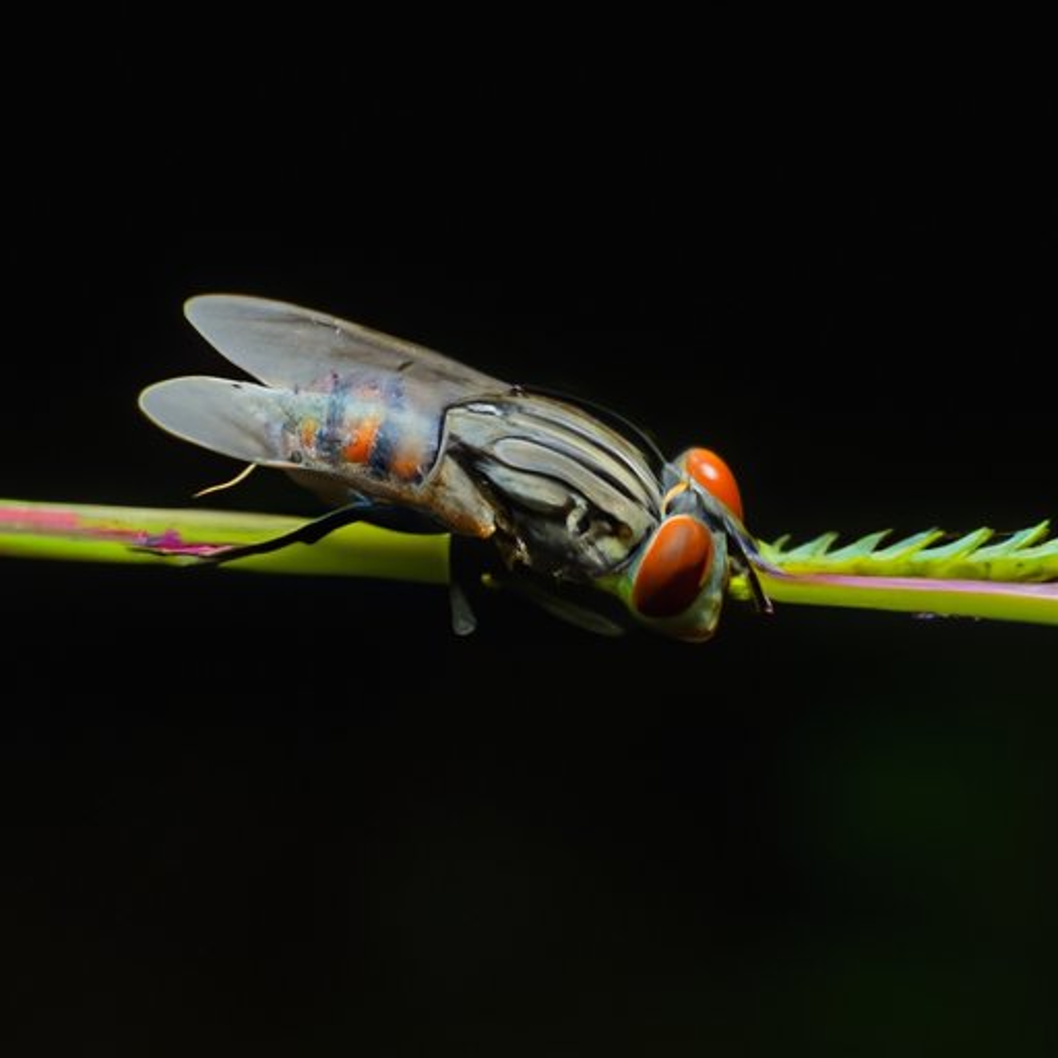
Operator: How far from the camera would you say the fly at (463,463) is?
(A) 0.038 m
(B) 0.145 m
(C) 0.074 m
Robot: A
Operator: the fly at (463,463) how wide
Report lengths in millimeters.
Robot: 4 mm.
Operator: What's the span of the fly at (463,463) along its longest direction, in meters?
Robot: 0.012 m.
